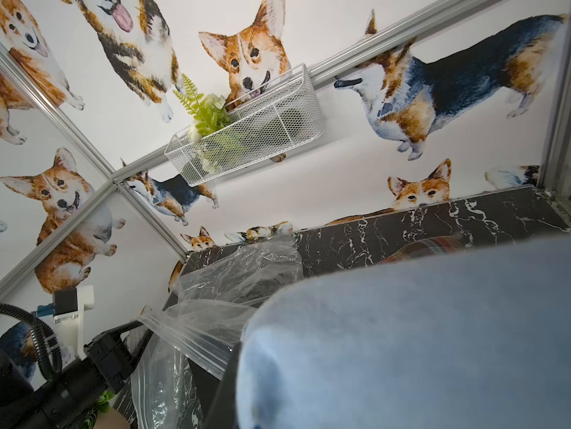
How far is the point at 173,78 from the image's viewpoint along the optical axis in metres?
0.604

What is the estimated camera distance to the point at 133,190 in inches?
34.97

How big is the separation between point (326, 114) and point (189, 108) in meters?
0.330

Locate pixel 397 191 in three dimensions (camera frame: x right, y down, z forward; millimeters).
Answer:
(313, -62, 721)

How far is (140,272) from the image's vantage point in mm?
871

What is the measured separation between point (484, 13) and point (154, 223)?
43.14 inches

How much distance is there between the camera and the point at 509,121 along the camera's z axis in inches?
22.52

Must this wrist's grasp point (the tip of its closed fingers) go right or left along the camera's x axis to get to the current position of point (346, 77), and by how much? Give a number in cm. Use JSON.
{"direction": "right", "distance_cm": 14.3}

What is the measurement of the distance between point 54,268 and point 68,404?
580 millimetres

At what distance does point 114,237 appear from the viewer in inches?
32.06

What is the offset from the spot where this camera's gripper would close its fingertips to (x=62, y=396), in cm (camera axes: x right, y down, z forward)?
(-25.3, 14.7, 15.7)

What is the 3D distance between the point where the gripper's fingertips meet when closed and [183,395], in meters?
0.668

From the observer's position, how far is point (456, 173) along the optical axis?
0.665 meters

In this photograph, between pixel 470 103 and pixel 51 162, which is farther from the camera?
pixel 51 162

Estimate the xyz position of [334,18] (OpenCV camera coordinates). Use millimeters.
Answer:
(95, -365, 496)

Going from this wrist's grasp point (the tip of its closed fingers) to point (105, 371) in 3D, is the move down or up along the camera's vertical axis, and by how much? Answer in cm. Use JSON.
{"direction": "down", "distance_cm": 13.3}

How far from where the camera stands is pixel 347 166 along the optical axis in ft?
2.290

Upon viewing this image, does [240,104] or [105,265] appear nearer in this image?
[240,104]

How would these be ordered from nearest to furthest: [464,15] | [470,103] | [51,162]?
[464,15], [470,103], [51,162]

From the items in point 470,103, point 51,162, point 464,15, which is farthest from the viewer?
point 51,162

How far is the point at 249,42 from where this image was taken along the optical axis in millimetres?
540

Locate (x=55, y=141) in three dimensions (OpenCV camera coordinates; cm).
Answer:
(-74.1, -21.8, 69.8)

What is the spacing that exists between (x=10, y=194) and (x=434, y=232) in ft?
3.670

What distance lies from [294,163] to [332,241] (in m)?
0.248

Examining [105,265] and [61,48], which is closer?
[61,48]

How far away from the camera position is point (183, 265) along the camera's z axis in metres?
1.021

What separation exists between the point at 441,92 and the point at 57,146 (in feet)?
3.542
